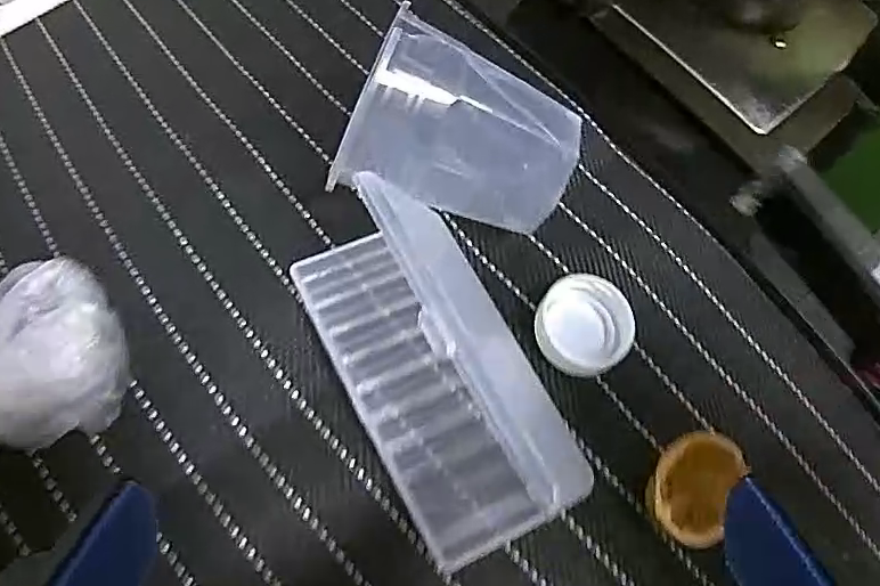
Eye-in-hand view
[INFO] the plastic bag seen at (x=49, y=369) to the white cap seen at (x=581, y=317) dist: 16 centimeters.
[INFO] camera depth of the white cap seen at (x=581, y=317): 22 centimeters.
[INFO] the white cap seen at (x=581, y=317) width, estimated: 3 centimeters.
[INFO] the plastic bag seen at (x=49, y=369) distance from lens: 17 centimeters.
